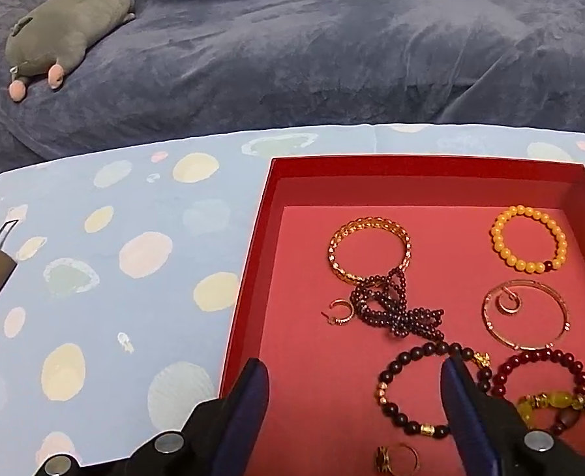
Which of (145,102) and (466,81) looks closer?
(466,81)

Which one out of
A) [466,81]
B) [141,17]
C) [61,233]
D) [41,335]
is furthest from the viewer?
[141,17]

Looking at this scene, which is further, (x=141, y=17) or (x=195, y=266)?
(x=141, y=17)

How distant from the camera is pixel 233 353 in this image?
0.638ft

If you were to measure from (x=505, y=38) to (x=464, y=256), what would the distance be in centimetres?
66.8

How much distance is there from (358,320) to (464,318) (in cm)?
6.8

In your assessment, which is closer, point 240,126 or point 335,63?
point 335,63

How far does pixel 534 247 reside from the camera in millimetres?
259

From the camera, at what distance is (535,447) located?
0.204 ft

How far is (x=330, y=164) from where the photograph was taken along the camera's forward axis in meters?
0.29

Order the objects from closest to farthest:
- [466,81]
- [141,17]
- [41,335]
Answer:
1. [41,335]
2. [466,81]
3. [141,17]

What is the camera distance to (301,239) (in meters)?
0.30

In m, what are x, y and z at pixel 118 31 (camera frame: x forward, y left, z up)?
(0.932, 0.499, 0.565)

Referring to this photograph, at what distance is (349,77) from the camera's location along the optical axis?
2.397ft

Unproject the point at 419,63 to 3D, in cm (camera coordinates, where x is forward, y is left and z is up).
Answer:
(70.2, -23.7, 34.5)

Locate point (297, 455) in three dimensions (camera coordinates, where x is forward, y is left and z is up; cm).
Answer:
(19.4, 0.0, -11.6)

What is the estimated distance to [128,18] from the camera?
1.01m

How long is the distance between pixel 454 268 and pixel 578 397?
0.12m

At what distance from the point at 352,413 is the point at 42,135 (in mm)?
975

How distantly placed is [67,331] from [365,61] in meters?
0.68

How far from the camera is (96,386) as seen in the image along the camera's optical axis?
0.24 meters

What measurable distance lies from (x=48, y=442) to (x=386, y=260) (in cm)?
27.5

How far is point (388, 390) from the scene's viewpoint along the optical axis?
21.1 centimetres
